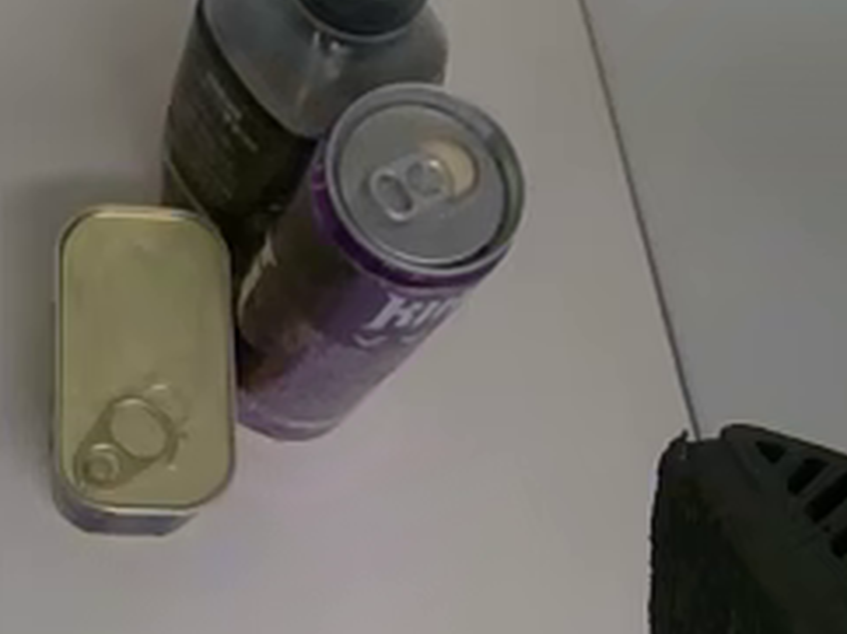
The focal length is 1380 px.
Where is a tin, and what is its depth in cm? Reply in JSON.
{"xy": [141, 338], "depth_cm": 43.4}
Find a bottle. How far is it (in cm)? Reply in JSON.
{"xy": [306, 57], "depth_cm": 38.0}
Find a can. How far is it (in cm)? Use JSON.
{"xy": [376, 267], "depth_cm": 35.0}
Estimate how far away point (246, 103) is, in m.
0.396
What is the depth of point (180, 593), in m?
0.460
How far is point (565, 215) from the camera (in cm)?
54.4
